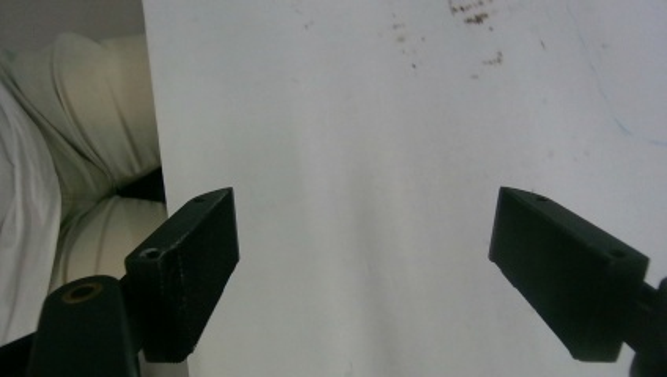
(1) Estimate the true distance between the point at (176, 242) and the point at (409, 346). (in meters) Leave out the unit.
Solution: 0.173
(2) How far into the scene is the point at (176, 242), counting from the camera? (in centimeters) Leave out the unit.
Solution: 7.0
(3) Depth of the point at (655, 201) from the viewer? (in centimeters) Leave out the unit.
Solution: 20.5
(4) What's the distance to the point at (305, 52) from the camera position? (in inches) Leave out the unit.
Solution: 9.5
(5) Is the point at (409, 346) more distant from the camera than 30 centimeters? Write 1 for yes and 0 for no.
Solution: 0
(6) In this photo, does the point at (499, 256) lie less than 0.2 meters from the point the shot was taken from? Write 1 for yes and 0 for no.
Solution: 1
